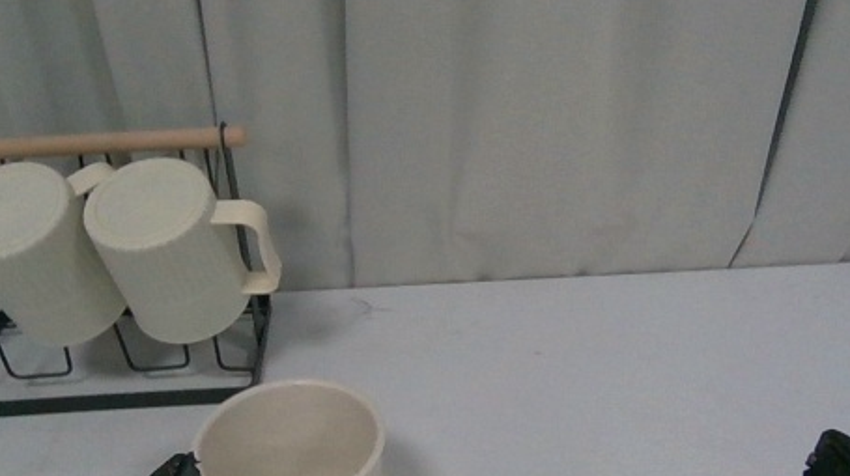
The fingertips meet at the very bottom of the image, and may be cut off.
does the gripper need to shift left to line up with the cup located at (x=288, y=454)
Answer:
Yes.
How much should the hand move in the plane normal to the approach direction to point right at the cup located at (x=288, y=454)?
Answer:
Left by 80 mm, down by 226 mm.
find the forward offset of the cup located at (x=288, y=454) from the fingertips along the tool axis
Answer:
247 mm.
